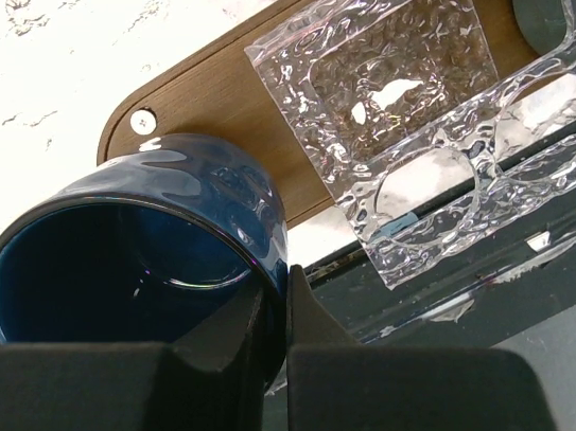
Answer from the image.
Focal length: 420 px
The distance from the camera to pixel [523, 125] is 13.5 centimeters.
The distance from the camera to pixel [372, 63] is 19.8 centimeters.
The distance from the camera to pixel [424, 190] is 25.9 centimeters.
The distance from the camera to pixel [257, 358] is 7.7 centimeters.
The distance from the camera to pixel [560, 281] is 29.9 centimeters.
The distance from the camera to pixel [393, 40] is 19.5 centimeters.
